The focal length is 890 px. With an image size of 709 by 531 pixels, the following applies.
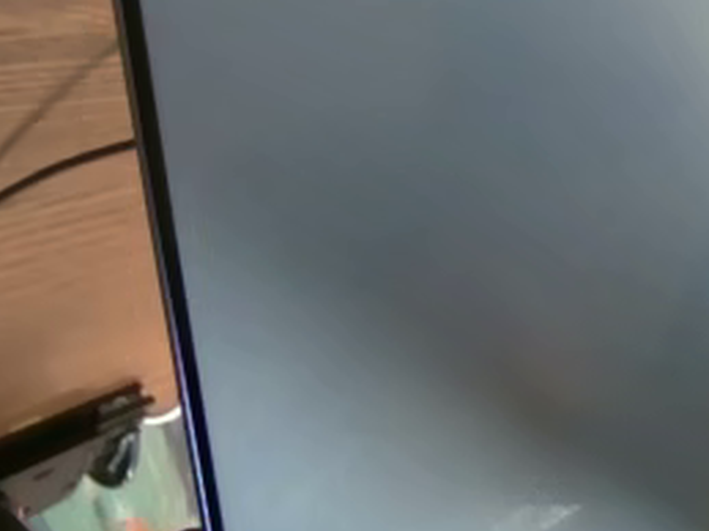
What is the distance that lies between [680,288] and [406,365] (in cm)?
2.5

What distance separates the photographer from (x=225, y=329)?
0.271 ft

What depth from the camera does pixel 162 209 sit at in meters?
0.079

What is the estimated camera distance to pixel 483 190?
0.073 meters

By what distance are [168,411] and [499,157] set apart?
2.276ft

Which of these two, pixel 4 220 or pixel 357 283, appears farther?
pixel 4 220

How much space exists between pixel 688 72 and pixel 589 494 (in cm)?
4.0

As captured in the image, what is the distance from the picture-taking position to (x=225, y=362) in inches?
3.30

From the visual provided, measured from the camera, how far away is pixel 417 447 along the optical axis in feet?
0.273

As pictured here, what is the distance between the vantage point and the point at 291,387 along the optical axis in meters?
0.083

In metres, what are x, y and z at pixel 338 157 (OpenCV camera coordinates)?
(-0.001, -0.009, 0.075)

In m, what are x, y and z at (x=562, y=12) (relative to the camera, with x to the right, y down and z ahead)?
(0.016, -0.019, 0.066)

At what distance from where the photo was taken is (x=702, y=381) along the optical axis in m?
0.075

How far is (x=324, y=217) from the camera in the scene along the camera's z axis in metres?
0.077

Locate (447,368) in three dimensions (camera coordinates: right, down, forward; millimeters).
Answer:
(8, 9, 79)

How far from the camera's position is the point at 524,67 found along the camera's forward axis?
69mm

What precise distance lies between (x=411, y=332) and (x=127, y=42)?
32mm

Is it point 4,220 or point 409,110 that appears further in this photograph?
point 4,220

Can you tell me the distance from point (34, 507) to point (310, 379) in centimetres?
58.6
